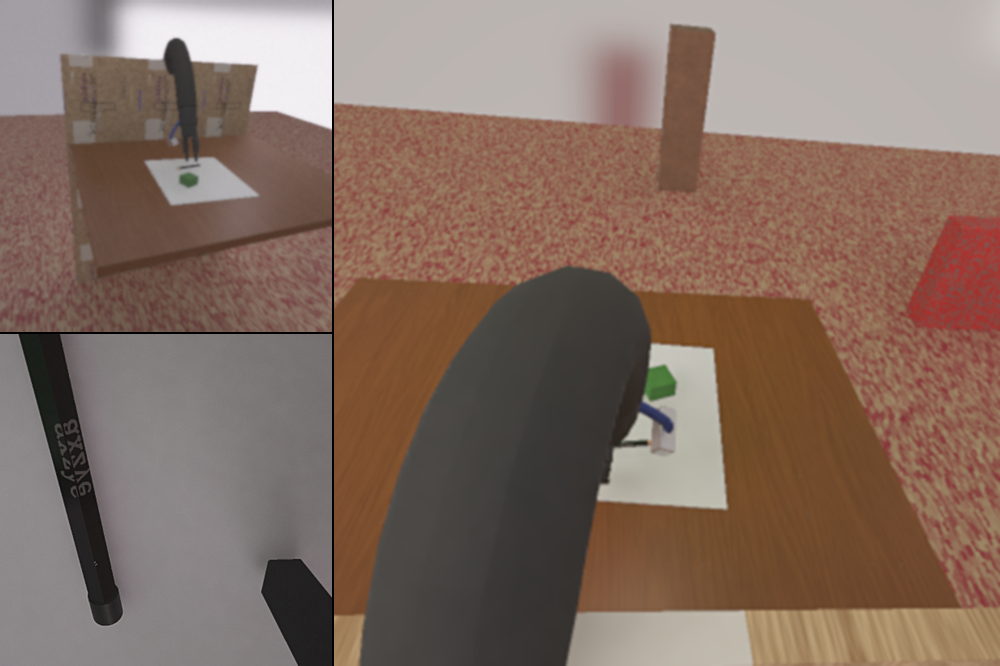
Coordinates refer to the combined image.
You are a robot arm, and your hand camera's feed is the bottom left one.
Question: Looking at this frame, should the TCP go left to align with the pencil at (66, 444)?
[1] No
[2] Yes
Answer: [2]

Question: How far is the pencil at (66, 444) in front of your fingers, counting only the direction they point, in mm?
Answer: 13mm

